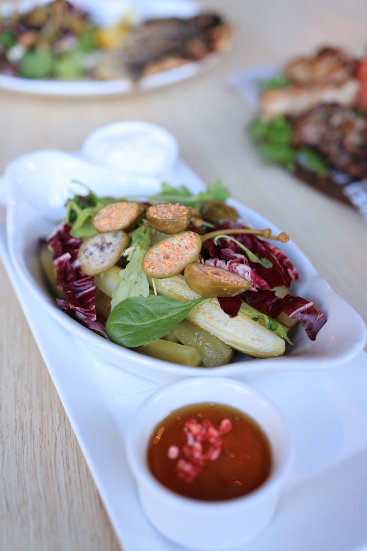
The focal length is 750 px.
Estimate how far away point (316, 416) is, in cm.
33.2
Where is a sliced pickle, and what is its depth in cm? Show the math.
Location: (222, 322)
Edge pixels: (155, 280), (280, 355)
Apparent size = sqrt((280 - 155)^2 + (355 - 280)^2) = 146 px
Actual size: about 6.6 cm
Distance = focal length * actual size / apparent size = 750 * 6.6 / 146 = 33.9 cm
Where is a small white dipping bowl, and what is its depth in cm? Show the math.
Location: (133, 148)
Edge pixels: (83, 142), (177, 154)
Apparent size = sqrt((177 - 83)^2 + (154 - 142)^2) = 95 px
Actual size: about 6.3 cm
Distance = focal length * actual size / apparent size = 750 * 6.3 / 95 = 49.7 cm
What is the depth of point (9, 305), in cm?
42.9
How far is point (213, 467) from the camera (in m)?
0.30
